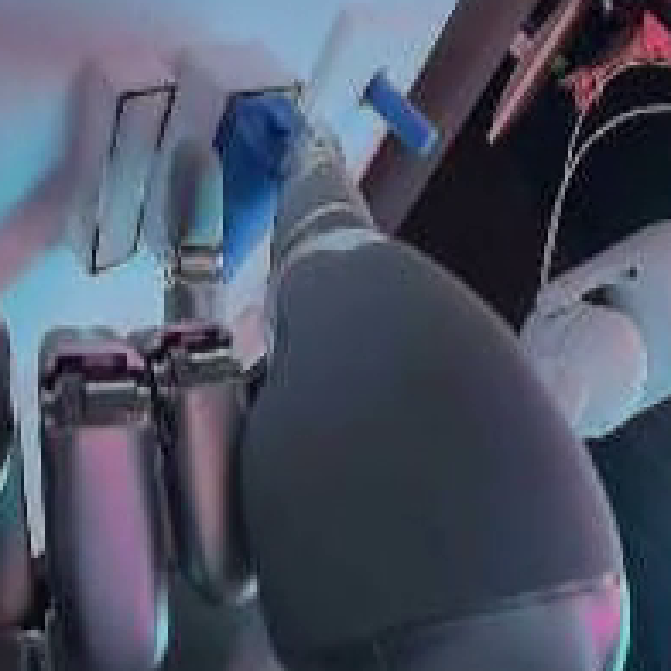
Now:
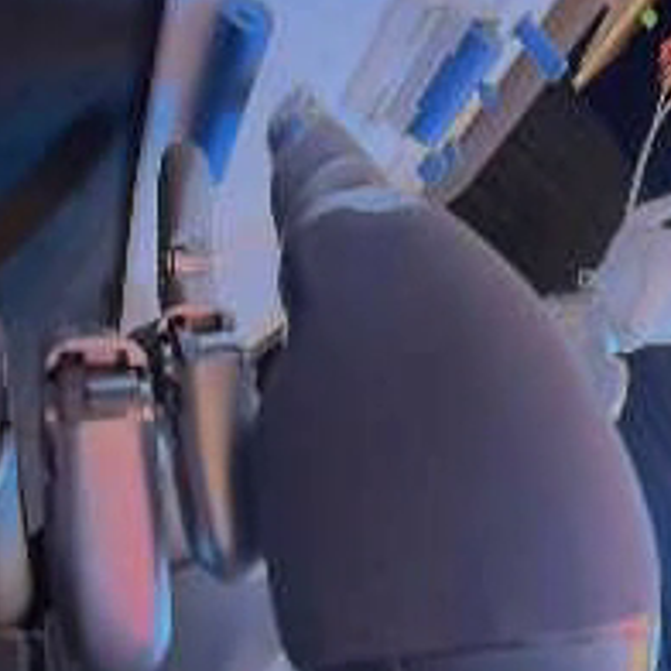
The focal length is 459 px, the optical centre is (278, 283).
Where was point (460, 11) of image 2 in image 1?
[204, 91]
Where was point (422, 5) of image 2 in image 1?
[117, 95]
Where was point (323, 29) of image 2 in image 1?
out of view
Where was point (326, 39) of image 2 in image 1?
out of view
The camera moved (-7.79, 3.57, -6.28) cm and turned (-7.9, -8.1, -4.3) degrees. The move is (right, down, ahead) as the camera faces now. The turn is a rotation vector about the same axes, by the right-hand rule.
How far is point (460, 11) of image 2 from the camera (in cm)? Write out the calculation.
In image 1: (204, 91)
Lens distortion: too large to triangulate
Depth by eye ≈ 17.6 cm
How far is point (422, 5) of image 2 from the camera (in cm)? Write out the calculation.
In image 1: (117, 95)
Lens distortion: too large to triangulate
Depth by eye ≈ 16.4 cm
